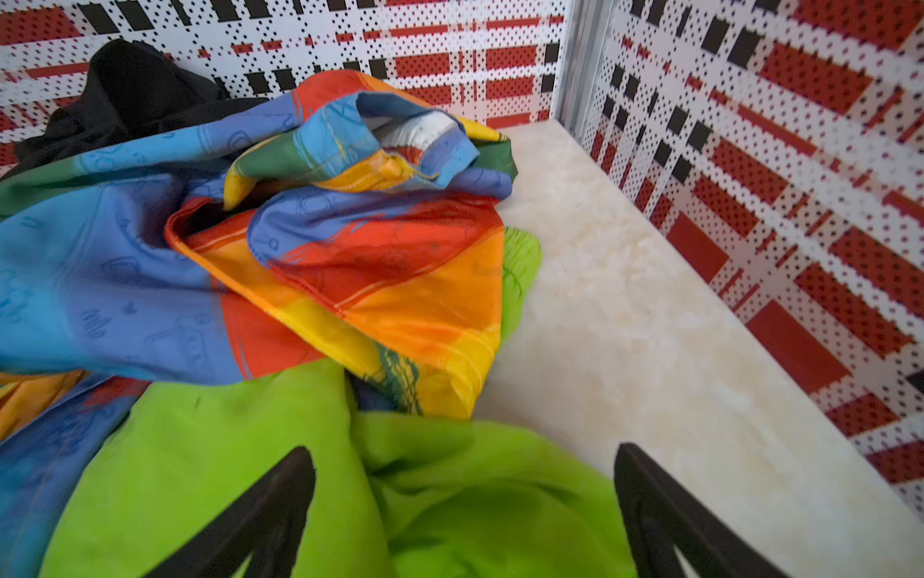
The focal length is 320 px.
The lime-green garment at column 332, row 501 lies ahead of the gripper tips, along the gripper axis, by 1.2 centimetres.
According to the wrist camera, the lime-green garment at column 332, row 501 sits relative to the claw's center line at 3.5 centimetres down.
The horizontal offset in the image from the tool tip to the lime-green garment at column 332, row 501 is 4.9 centimetres left.
